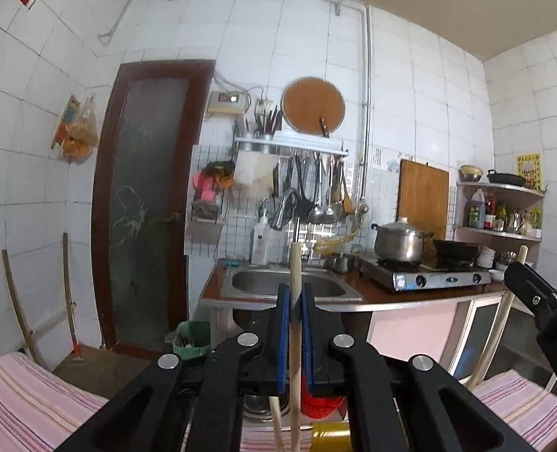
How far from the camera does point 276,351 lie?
71 millimetres

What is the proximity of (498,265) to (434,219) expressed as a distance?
0.694m

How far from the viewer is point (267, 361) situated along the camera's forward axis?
68mm

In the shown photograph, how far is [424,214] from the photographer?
146.2 cm

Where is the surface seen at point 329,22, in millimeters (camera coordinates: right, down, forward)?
(320, -1404, 1310)

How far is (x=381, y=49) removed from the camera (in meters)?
1.369

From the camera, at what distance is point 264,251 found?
4.280 ft

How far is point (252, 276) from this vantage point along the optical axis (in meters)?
1.095

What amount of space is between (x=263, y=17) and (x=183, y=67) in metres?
0.621

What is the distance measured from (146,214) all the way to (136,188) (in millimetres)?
162

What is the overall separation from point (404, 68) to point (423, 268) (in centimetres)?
139.5

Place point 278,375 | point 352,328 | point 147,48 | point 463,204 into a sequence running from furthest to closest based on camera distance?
point 463,204
point 147,48
point 352,328
point 278,375

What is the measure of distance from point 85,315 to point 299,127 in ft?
6.010

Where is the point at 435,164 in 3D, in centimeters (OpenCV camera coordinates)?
(107.9, -43.0, 148.6)

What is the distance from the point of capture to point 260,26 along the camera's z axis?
1.262 metres

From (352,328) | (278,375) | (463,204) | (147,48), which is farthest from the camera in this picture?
(463,204)

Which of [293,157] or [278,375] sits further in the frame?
[293,157]

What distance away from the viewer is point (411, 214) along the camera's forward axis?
1.449 meters

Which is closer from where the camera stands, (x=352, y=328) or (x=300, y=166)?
(x=352, y=328)

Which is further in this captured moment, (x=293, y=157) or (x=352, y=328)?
(x=293, y=157)

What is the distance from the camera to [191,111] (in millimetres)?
1276

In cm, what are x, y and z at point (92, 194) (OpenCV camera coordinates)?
(-113.8, -19.5, 124.2)

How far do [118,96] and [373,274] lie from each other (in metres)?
1.779
